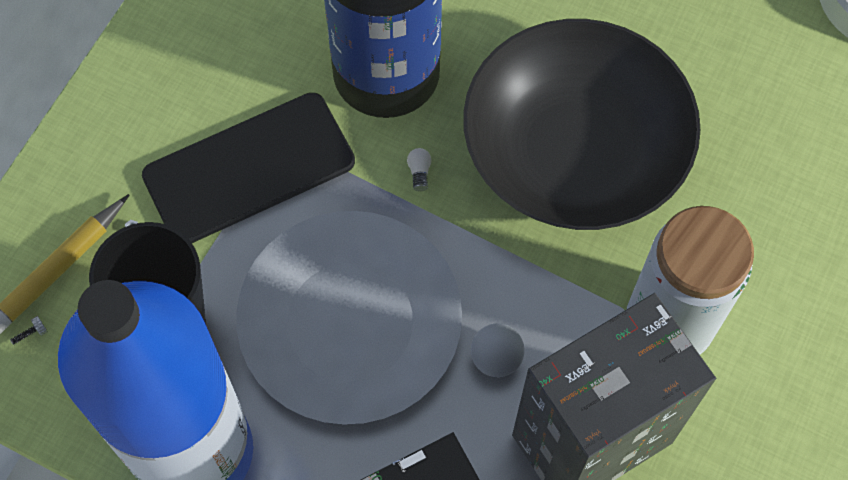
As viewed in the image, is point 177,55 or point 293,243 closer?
point 293,243

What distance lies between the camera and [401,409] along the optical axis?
3.349 ft

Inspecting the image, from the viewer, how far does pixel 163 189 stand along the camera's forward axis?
1100mm

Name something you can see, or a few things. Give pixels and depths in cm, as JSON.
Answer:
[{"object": "bowl", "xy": [581, 124], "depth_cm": 112.8}, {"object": "bottle", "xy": [154, 383], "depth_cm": 78.3}]

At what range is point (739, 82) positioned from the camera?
45.19 inches

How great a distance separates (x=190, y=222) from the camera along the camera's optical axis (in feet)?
3.574

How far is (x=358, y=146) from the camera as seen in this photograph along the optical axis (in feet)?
3.689

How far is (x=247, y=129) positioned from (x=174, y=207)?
0.087 meters

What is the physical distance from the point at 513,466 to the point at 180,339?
328mm

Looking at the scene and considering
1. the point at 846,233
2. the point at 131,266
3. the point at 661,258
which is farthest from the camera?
the point at 846,233

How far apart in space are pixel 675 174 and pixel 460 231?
6.75 inches

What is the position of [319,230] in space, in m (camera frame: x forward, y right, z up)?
(1.078, -0.080, 0.007)

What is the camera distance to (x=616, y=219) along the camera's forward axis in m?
1.065

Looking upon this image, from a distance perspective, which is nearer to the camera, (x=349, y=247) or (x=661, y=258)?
(x=661, y=258)

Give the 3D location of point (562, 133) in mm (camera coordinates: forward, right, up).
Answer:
(1125, 111, 85)

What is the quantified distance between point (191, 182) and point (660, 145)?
37.1 centimetres

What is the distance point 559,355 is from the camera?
2.895 feet

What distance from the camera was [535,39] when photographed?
1.119 meters
